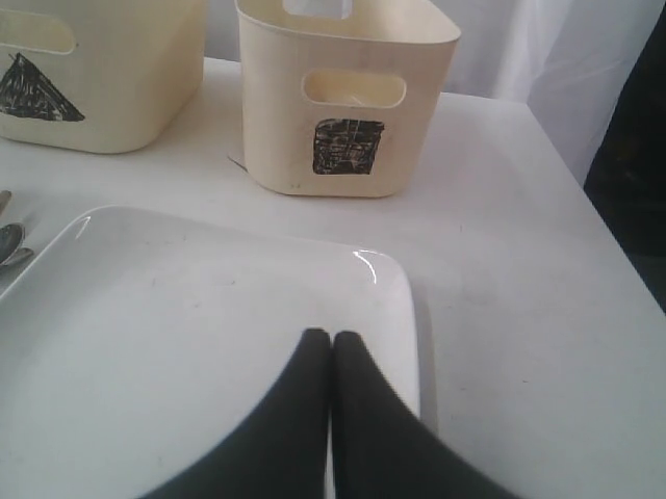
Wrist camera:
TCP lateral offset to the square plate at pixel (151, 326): 106 millimetres left
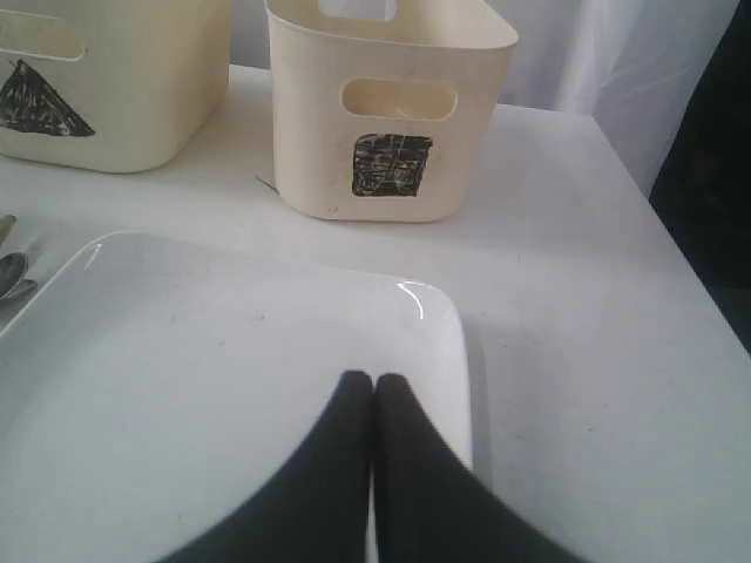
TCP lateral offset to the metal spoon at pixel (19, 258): 217 millimetres left
